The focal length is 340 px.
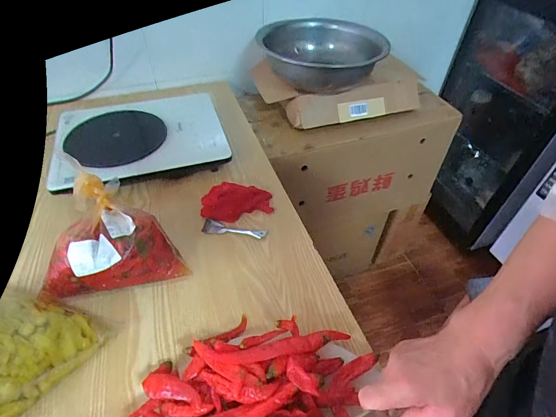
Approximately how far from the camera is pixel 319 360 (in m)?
0.43

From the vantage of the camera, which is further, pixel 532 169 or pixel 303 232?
pixel 532 169

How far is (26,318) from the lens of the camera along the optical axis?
40.7 centimetres

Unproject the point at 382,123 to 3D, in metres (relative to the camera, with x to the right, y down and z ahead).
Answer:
(0.284, -0.231, 0.911)

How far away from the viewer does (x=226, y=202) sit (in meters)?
0.64

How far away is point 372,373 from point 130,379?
313 mm

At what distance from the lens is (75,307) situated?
50.4 centimetres

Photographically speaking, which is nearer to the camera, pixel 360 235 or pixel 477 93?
pixel 360 235

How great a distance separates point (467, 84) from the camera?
1.50 m

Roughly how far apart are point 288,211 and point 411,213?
795 millimetres

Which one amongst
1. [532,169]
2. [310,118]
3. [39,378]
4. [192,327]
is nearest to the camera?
[39,378]

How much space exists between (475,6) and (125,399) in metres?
1.76

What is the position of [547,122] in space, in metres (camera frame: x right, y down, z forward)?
(0.869, -0.278, 1.079)

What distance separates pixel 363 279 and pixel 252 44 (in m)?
0.96

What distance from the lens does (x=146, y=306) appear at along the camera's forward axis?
0.51 m

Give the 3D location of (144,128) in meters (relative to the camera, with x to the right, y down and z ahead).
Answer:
(-0.291, -0.173, 0.730)

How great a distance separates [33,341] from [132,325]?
11.7 cm

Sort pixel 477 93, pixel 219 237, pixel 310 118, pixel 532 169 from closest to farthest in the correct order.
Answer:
pixel 219 237 → pixel 310 118 → pixel 532 169 → pixel 477 93

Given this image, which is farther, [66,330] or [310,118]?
[310,118]

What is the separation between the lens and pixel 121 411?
1.353 feet

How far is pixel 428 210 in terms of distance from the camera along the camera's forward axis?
1.43 m

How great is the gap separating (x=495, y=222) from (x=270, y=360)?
131.6 cm

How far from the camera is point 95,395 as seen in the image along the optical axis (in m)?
0.42
